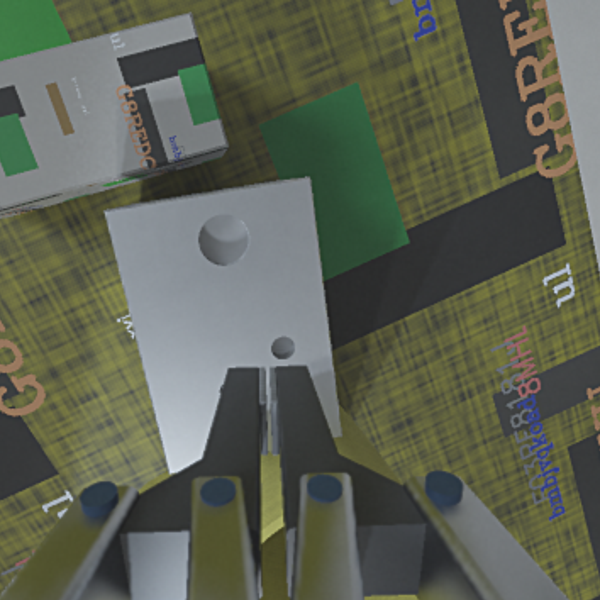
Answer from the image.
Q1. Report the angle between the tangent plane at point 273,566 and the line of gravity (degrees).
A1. 2°

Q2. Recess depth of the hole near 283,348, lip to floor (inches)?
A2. 0.2 inches

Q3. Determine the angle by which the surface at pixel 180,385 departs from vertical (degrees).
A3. 90°

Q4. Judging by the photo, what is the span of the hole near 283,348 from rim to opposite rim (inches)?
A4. 0.3 inches

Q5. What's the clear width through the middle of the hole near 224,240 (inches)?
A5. 0.6 inches

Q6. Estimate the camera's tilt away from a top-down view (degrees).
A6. 18°

